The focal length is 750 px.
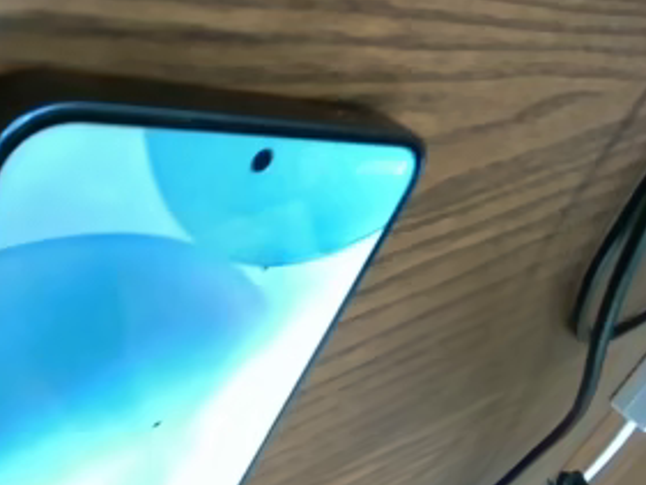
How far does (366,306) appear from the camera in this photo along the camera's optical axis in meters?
0.165

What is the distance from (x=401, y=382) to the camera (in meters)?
0.209

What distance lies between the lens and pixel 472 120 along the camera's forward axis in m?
0.146

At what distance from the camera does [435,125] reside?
0.138 metres

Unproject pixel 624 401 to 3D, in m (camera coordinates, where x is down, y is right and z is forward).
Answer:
(0.094, 0.174, 0.472)

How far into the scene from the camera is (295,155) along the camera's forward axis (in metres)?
0.100

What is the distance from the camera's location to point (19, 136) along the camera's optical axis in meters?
0.069

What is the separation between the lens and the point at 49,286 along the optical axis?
83 millimetres

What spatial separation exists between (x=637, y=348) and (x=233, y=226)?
1.211 ft

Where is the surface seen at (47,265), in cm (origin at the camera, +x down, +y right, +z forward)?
(0.3, -3.1, 8.1)

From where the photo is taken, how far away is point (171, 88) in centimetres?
8.7

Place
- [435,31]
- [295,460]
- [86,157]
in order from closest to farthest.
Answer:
[86,157], [435,31], [295,460]

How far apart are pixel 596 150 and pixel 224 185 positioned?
13.5 centimetres

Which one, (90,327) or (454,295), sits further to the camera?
(454,295)

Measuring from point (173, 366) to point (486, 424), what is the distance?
221 mm

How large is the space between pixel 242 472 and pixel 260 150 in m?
0.081

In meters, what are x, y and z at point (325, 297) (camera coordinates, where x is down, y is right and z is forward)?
(0.009, 0.000, 0.128)

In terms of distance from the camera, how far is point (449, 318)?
8.04 inches

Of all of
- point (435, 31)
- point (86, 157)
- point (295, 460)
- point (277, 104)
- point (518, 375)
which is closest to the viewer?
point (86, 157)

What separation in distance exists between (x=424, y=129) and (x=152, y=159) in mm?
66

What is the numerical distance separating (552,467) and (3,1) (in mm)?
488

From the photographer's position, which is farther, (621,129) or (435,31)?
(621,129)

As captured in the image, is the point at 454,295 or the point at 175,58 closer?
the point at 175,58
